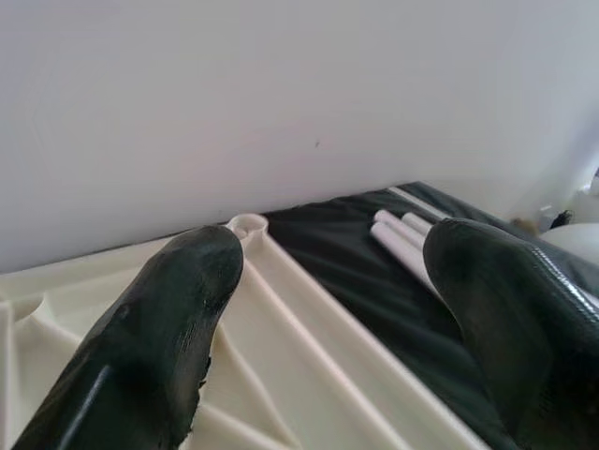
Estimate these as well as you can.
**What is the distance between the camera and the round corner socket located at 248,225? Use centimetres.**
58.5

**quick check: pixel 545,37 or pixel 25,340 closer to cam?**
pixel 25,340

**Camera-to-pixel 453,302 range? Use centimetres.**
8.8

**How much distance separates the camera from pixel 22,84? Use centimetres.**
40.1

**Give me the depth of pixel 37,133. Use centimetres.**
42.6

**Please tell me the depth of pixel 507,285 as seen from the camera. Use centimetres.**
7.0

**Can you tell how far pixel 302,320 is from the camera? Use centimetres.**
40.3

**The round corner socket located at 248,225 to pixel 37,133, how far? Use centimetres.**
28.9

